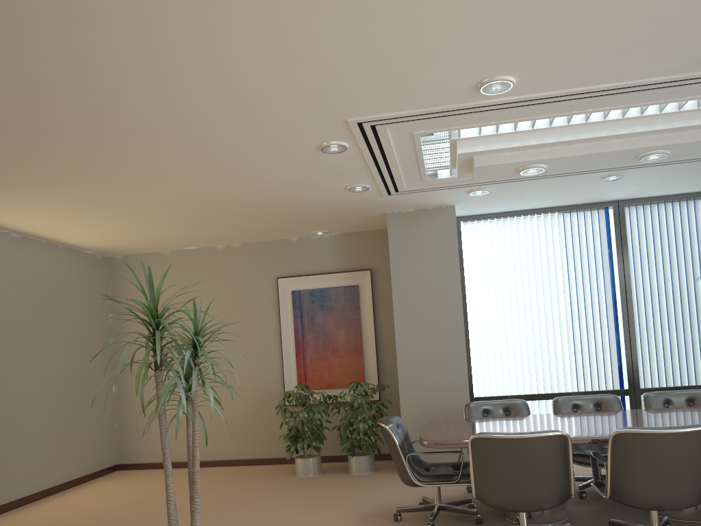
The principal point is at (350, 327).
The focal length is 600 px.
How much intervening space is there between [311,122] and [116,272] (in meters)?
5.46

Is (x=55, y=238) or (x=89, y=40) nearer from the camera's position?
(x=89, y=40)

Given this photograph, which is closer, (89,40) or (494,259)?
(89,40)

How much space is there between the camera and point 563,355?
7.40m

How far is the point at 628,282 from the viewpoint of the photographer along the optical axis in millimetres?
7202

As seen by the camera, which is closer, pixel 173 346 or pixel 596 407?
pixel 173 346

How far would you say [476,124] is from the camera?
441 cm

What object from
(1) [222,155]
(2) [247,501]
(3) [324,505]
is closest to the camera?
(1) [222,155]

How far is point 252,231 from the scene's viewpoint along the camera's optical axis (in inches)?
298

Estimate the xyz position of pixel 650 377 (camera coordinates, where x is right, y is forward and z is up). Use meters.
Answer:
(3.61, 7.27, -0.60)

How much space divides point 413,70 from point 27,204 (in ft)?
13.4

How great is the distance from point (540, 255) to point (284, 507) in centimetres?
432

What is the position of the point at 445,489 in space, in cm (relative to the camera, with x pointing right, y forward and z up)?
(96, 609, -163)

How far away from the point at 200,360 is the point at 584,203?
539 centimetres

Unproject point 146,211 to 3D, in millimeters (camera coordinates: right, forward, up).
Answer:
(-2118, 6279, 1198)

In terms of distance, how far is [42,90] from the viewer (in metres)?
3.42

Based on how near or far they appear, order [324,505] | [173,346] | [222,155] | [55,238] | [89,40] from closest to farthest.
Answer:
[89,40]
[173,346]
[222,155]
[324,505]
[55,238]

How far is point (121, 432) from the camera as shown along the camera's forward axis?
8543 millimetres

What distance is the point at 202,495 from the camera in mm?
6566

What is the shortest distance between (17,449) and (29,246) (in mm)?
2342

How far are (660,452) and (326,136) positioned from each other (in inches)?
122

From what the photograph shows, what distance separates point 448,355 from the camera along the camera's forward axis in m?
6.89

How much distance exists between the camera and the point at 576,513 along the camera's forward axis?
4.95m
